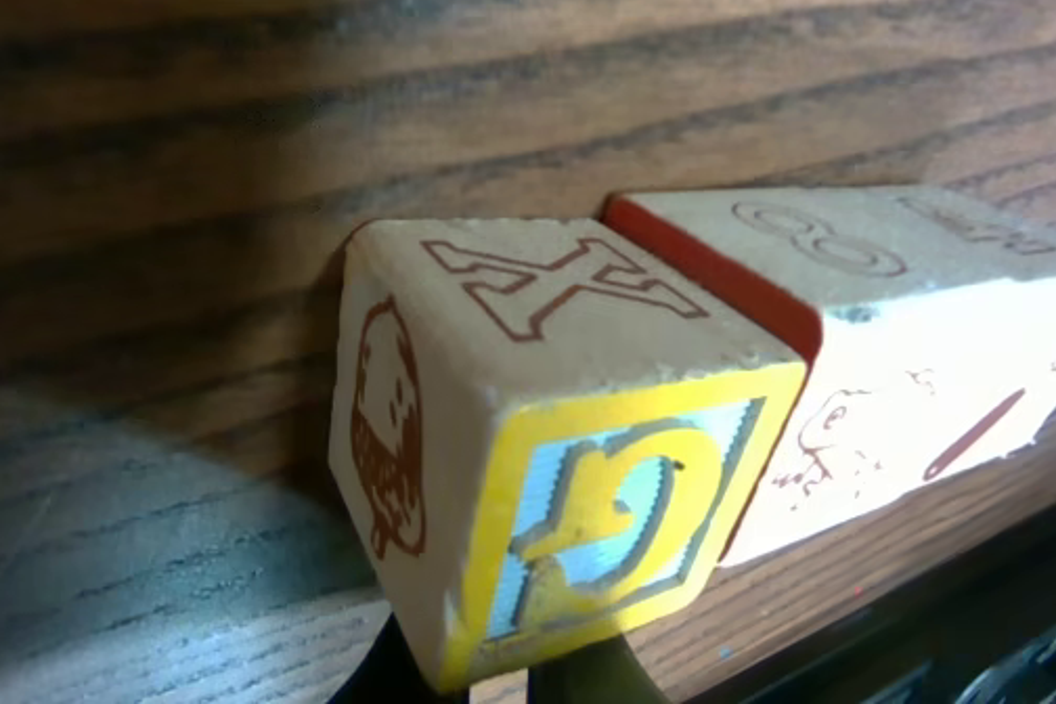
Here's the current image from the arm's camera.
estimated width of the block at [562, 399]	1.7 inches
